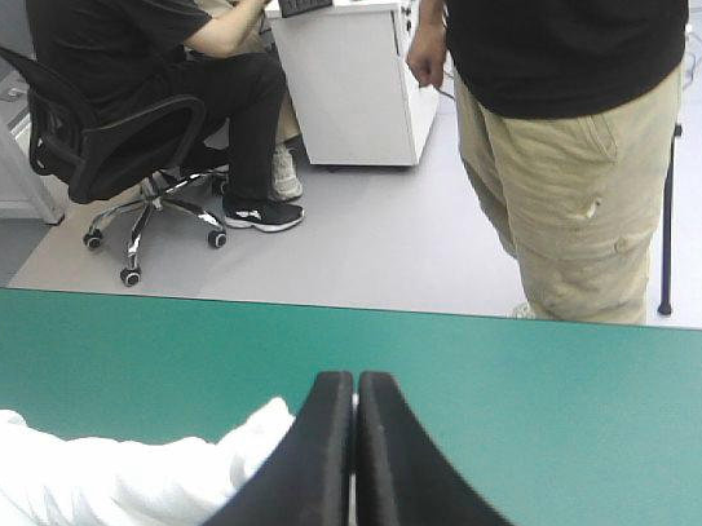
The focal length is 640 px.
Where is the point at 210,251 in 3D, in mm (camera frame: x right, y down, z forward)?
(-466, -39, 2107)

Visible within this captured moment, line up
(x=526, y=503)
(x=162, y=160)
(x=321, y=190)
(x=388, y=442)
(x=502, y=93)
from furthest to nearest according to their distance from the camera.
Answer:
(x=321, y=190) → (x=162, y=160) → (x=502, y=93) → (x=526, y=503) → (x=388, y=442)

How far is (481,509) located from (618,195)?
0.783 m

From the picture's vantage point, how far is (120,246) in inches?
87.83

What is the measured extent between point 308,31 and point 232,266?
75.9 cm

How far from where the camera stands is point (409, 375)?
2.033 ft

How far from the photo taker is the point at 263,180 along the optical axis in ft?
6.869

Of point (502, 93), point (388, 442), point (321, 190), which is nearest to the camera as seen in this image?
point (388, 442)

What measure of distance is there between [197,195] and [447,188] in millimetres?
919

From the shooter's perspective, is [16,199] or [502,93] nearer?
[502,93]

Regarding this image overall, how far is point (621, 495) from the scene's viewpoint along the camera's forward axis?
1.628 ft

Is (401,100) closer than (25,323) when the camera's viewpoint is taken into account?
No

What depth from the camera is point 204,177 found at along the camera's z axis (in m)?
2.374

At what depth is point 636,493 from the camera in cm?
49.5

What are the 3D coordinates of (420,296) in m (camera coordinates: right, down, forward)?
(0.193, 0.093, 1.764)

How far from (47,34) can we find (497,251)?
127.9 centimetres

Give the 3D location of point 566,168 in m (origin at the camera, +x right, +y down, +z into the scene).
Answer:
(0.259, -0.113, 0.767)

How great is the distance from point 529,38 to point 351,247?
1312mm

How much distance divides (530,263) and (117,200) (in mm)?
1846

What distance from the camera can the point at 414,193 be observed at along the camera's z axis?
2.104m

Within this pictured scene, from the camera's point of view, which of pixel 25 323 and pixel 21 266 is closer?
pixel 25 323

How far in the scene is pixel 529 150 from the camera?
773mm

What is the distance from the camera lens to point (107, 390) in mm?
688
